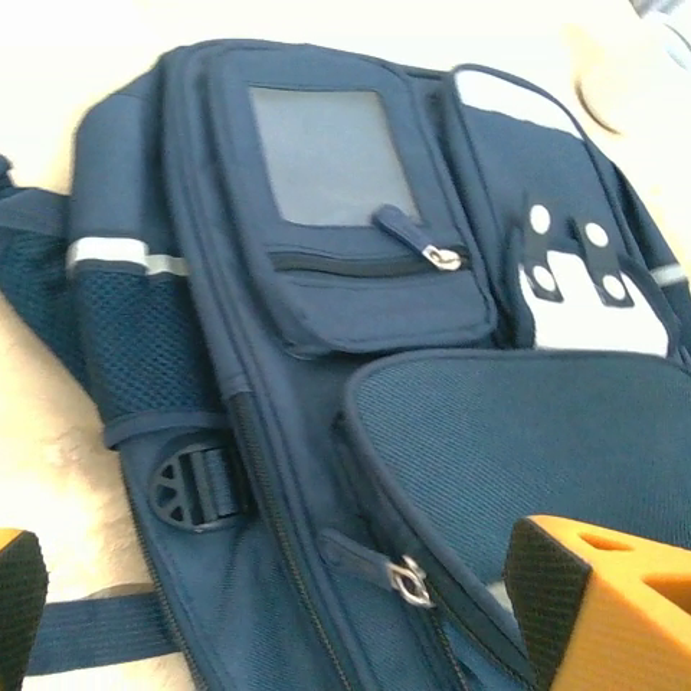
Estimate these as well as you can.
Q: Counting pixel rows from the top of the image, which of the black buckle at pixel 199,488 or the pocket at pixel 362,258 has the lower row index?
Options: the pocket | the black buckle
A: the pocket
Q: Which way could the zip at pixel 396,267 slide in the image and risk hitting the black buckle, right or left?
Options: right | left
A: left
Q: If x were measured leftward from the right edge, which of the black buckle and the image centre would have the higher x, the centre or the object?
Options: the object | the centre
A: the object
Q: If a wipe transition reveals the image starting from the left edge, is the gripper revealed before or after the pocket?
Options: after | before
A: before
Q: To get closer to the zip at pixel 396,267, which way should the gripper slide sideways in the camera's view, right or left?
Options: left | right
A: right
